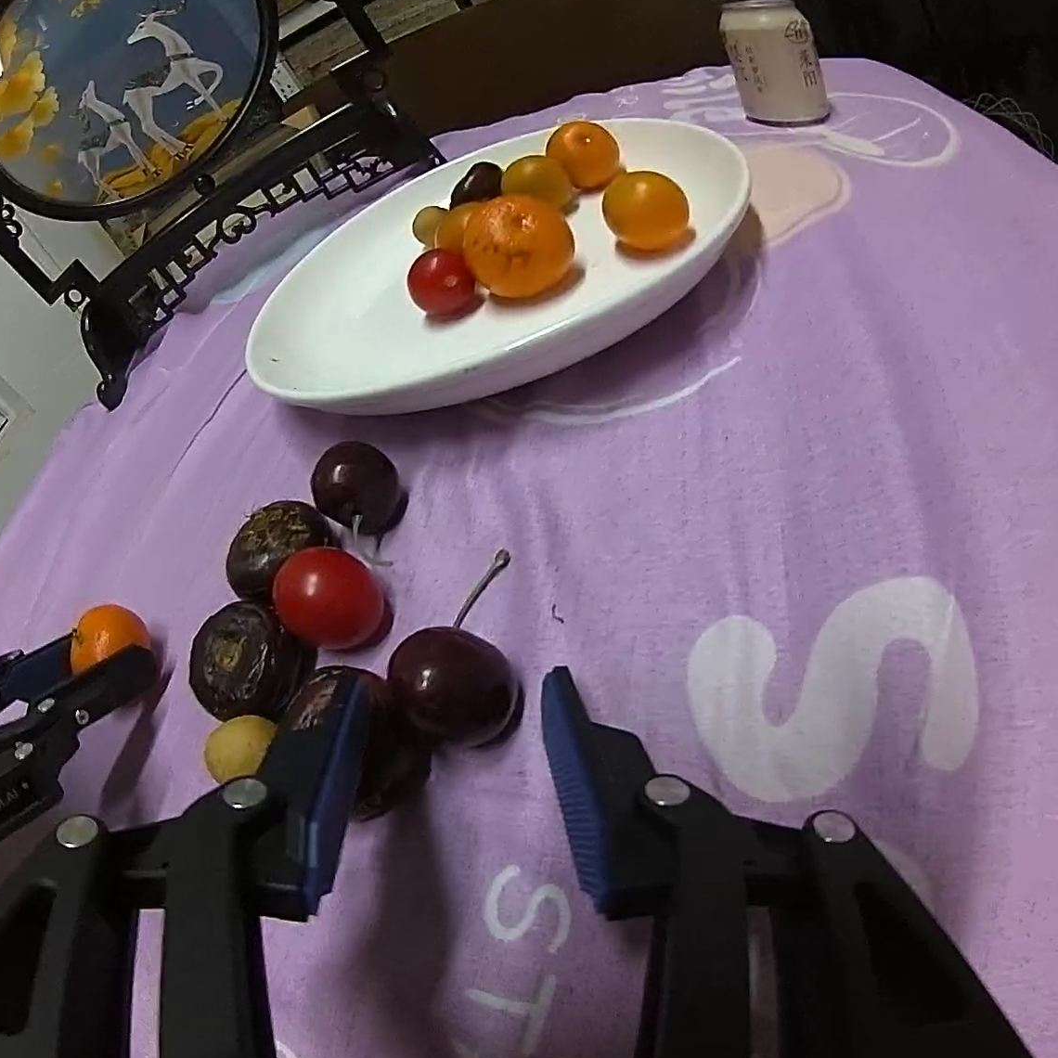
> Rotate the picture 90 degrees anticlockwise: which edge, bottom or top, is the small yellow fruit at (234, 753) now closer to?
bottom
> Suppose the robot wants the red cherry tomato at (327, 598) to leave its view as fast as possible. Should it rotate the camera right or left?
right
